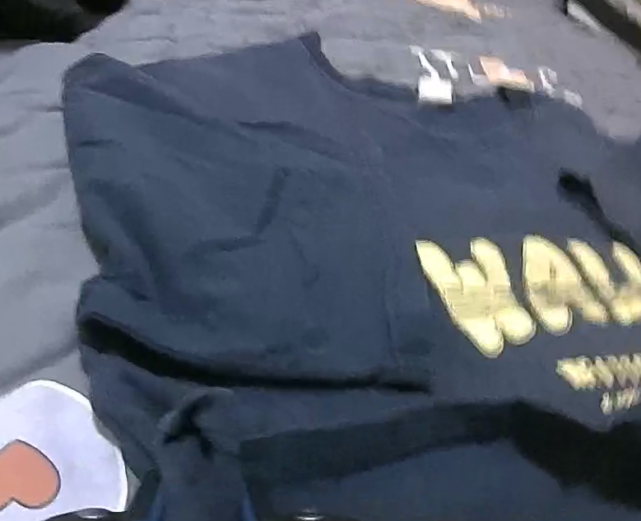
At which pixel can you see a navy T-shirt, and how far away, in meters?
(271,223), 0.265 meters

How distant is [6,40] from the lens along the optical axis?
400 millimetres

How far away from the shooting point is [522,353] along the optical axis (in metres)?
0.24

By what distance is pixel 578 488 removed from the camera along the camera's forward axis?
0.626 ft

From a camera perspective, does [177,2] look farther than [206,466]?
Yes

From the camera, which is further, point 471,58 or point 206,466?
point 471,58

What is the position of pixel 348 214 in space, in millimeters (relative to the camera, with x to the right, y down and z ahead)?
(13, -21, 286)

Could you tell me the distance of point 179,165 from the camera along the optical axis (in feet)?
0.88

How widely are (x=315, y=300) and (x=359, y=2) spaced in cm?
57.1

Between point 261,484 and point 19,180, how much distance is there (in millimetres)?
193

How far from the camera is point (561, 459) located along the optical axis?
0.635 ft

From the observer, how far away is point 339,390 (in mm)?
203

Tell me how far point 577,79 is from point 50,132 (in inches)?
23.33

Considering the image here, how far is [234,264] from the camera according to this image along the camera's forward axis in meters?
0.22

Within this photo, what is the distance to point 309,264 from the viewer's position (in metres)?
0.24

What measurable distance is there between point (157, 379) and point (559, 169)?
1.082 feet

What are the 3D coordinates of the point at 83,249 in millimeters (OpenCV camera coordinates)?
(-96, -6, 238)

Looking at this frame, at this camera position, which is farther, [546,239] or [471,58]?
[471,58]
